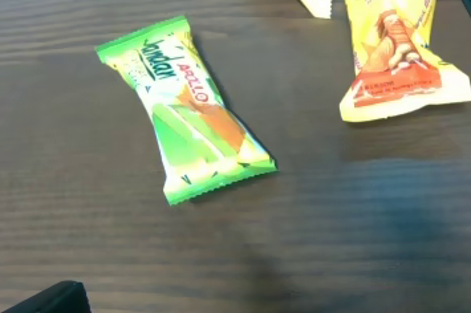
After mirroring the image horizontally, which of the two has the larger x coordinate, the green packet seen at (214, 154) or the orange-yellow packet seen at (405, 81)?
the green packet
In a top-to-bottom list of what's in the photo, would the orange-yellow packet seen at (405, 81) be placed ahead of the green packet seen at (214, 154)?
yes
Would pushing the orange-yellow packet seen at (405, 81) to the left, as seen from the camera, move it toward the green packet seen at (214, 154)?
yes
